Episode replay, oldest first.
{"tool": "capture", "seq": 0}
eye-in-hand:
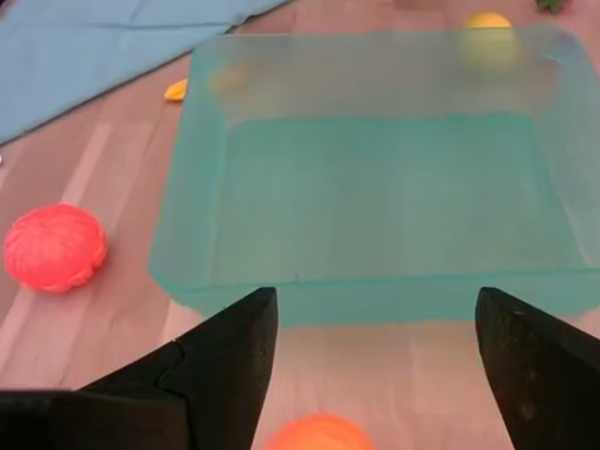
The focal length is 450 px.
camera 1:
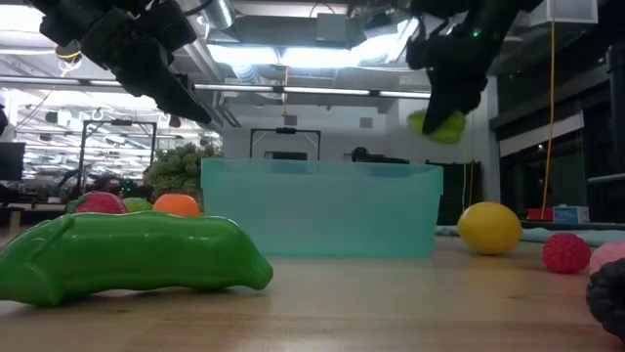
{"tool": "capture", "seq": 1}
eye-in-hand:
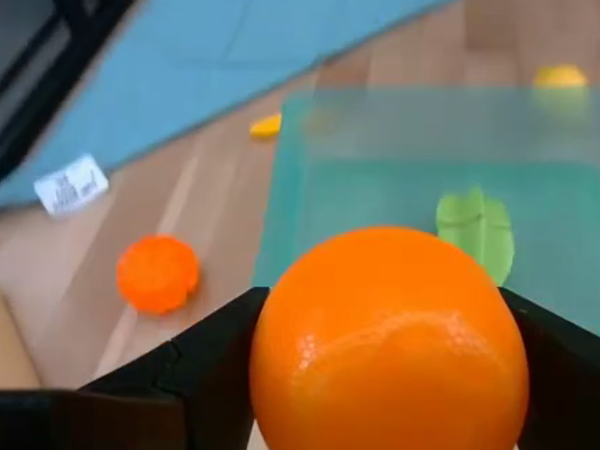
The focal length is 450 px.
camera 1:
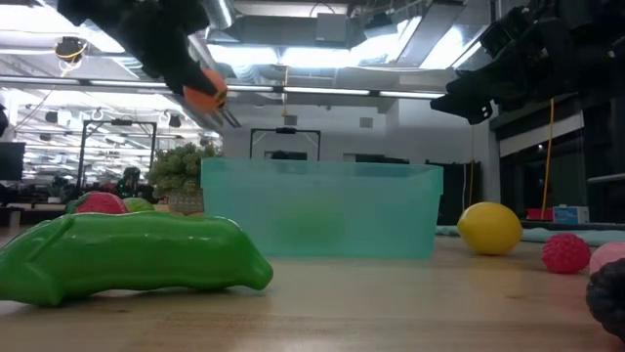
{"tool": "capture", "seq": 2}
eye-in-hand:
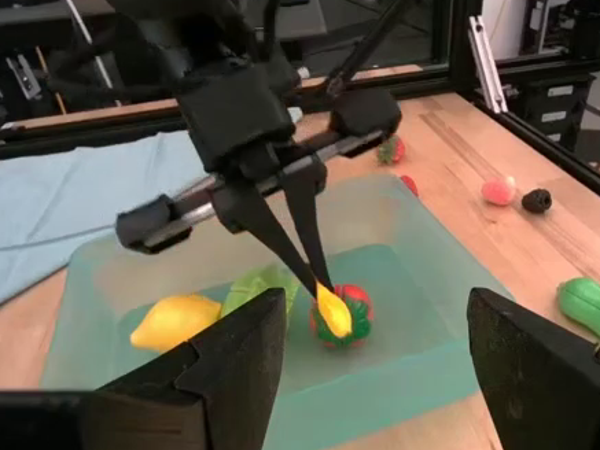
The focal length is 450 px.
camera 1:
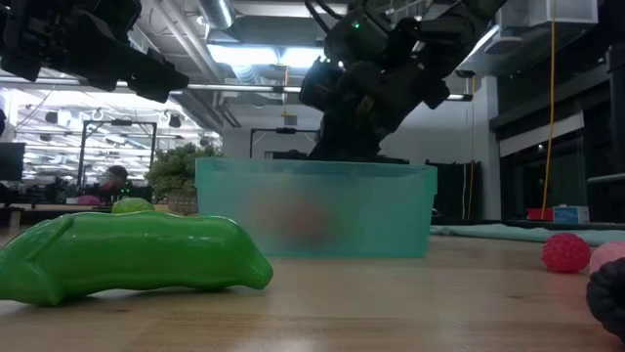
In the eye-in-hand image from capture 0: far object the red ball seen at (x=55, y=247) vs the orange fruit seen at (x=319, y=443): red ball
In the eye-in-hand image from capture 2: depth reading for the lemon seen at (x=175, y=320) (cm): 30.3
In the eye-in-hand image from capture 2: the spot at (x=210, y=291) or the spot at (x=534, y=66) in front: spot at (x=210, y=291)
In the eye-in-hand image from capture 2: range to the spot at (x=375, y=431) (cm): 25.3
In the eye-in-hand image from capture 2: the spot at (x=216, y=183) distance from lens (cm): 27.4
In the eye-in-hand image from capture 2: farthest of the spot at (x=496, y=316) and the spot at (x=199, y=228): spot at (x=199, y=228)
